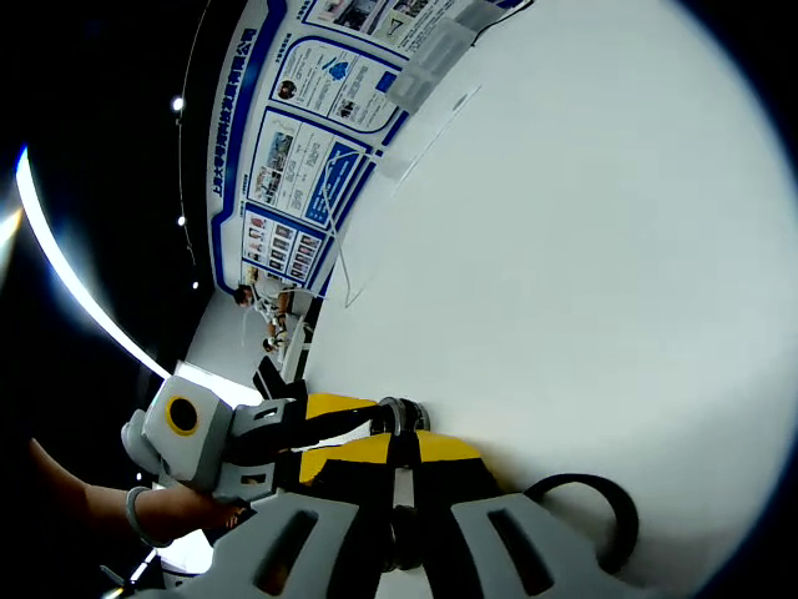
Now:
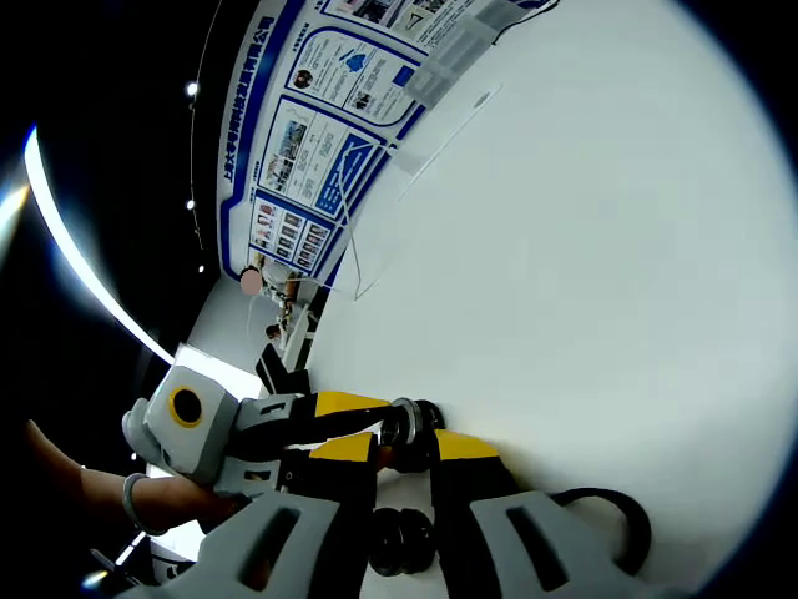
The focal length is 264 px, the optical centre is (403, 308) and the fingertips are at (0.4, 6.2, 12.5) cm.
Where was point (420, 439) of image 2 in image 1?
[407, 437]
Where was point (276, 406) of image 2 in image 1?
[269, 411]
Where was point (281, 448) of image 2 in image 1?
[275, 452]
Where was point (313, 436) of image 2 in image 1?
[307, 439]
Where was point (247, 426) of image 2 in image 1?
[242, 432]
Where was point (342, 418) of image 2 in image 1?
[332, 420]
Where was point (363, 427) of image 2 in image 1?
[353, 427]
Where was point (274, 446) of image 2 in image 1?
[269, 450]
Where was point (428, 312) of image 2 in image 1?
[413, 312]
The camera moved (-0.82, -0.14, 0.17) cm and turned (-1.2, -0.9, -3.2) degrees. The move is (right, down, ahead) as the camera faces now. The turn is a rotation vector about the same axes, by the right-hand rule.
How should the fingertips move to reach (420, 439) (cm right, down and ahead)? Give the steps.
Match in image 1: (407, 437)
Lens distortion: too large to triangulate
Depth by eye ≈ 11.9 cm
Right of the camera ≈ 0.8 cm
Down from the camera ≈ 6.5 cm
From the fingertips = (right, down, depth) - fingertips = (0.8, 6.5, 11.9) - (0.4, 6.2, 12.5) = (0.4, 0.3, -0.6) cm
Between the fingers? yes
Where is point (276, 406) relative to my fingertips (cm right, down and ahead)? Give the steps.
Match in image 1: (269, 411)
Lens distortion: too large to triangulate
Depth by eye ≈ 16.0 cm
Right of the camera ≈ -8.9 cm
Down from the camera ≈ 6.8 cm
From the fingertips = (right, down, depth) - fingertips = (-8.9, 6.8, 16.0) - (0.4, 6.2, 12.5) = (-9.3, 0.6, 3.5) cm
Between the fingers? no
